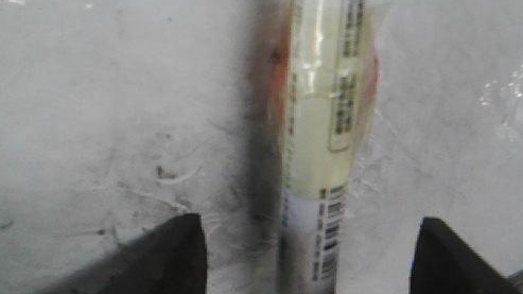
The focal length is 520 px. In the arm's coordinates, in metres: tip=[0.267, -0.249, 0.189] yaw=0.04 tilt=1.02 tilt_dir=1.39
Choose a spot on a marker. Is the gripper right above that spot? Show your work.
Marker: pixel (331, 67)
Where the gripper would land: (305, 259)
Error right in the picture ≈ -0.009 m (measured parallel to the ground, though from here the point appears right of the landing spot)
Error up in the picture ≈ 0.026 m
Picture right, in the arm's axes = (cos(yaw), sin(yaw)) = (cos(0.04), sin(0.04)) = (0.999, 0.040)
Picture up, in the arm's axes = (-sin(yaw), cos(yaw)) = (-0.040, 0.999)
Move = error right · picture right + error up · picture up = -0.009 · (0.999, 0.040) + 0.026 · (-0.040, 0.999) = (-0.010, 0.026) m
Goal = tip + move = (0.267, -0.249) + (-0.010, 0.026) = (0.257, -0.223) m
Distance to move = √((-0.010)² + 0.026²) = 0.028 m
Lined up (within 0.02 m)? 0.028 ≥ 0.02, so no
